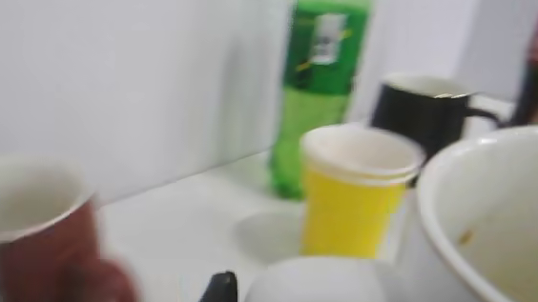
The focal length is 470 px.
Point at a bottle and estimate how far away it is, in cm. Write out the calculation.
Location: (334, 0)
Edges: (284, 73), (351, 89)
Size in the image = sqrt((351 - 284)^2 + (89 - 73)^2) = 69 px
Actual size: about 5.2 cm
Distance from the camera = focal length * actual size / size in the image = 470 * 5.2 / 69 = 35.4 cm
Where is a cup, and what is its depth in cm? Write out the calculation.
Location: (359, 169)
Edges: (306, 191), (403, 191)
Size in the image = 403 - 306 = 97 px
Actual size: about 5.6 cm
Distance from the camera = focal length * actual size / size in the image = 470 * 5.6 / 97 = 27.1 cm
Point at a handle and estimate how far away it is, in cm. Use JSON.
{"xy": [98, 284], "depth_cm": 19.8}
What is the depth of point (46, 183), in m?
0.239
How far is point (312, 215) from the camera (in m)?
0.294
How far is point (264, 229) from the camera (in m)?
0.351
